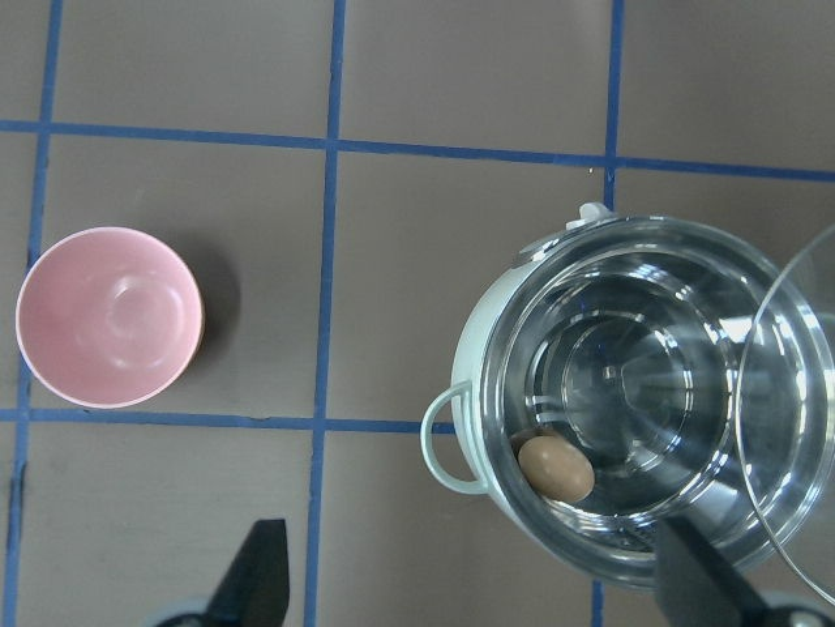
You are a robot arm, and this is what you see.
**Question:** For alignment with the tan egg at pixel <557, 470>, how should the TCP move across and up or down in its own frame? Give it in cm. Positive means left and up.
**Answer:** [-9, -8]

